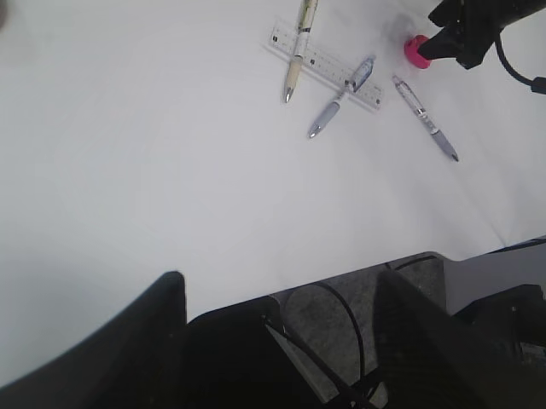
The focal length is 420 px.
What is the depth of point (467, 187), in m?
0.610
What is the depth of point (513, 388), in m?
0.065
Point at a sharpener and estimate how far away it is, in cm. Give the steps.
Pixel: (415, 48)
Edge pixels: (414, 37), (418, 67)
Apparent span = √((418 - 414)² + (67 - 37)²) = 30 px
Real span ≈ 4.0 cm
Distance = focal length · real span / apparent span = 420 · 4.0 / 30 = 56.0 cm
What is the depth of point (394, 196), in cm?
54.0
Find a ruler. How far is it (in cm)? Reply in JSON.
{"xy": [328, 68], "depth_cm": 50.6}
